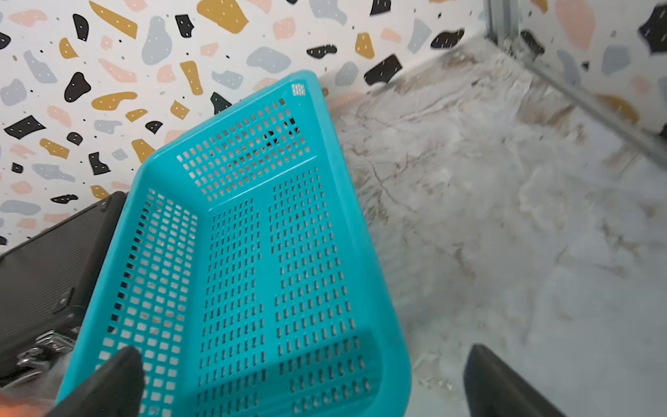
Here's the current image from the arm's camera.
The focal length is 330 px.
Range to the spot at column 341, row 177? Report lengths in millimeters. That's 255 millimeters.
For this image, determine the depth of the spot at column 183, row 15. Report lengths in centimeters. It's roughly 39.0 centimeters from the lens.
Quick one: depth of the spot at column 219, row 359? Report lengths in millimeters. Somewhere near 326 millimeters.
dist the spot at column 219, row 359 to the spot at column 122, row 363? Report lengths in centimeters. ~26.6 centimeters
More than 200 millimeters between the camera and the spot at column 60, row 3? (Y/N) Y.
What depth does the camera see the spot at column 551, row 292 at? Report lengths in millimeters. It's 262 millimeters away.
